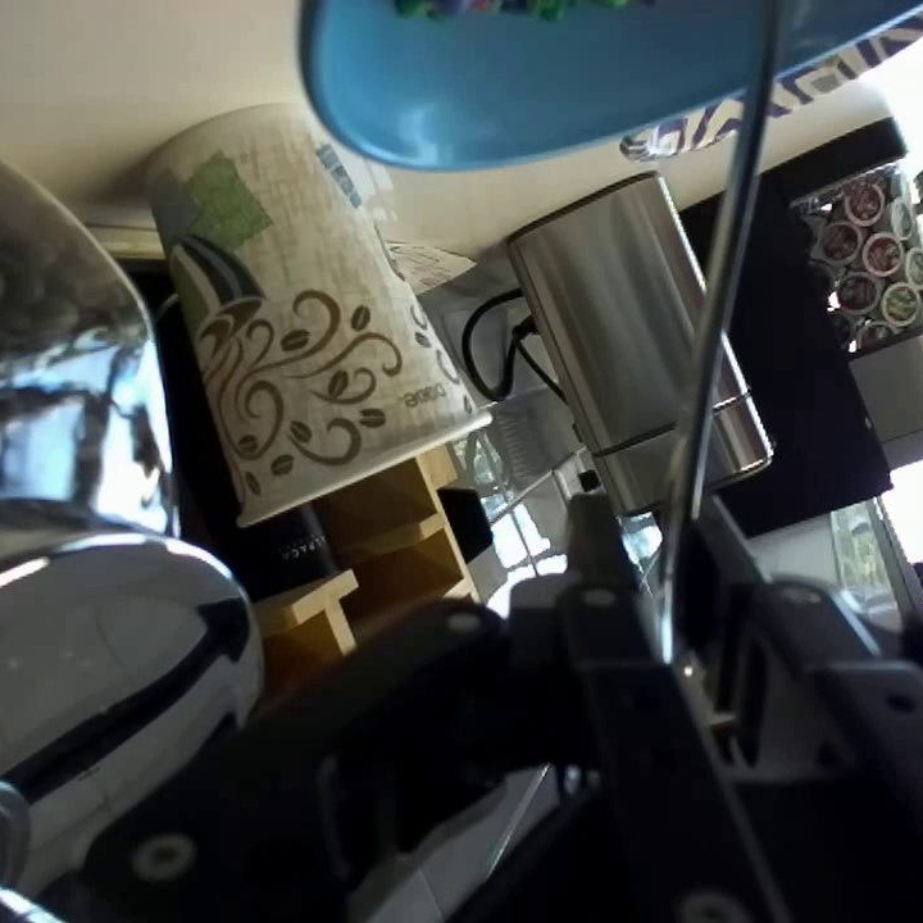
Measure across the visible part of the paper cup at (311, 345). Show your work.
Real size ≈ 11.4 cm
Edges: (216, 116), (366, 476)
Apparent size = √((366 − 216)² + (476 − 116)²) = 390 px
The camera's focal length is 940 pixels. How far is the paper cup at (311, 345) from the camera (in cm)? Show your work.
Distance from the camera = focal length × real size / apparent size = 940 × 11.4 / 390 = 27.5 cm
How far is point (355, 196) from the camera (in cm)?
29.6
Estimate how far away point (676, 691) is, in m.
0.10
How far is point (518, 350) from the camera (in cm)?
100.9
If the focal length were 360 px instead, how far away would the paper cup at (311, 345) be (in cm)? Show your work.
Distance from the camera = focal length × real size / apparent size = 360 × 11.4 / 390 = 10.5 cm
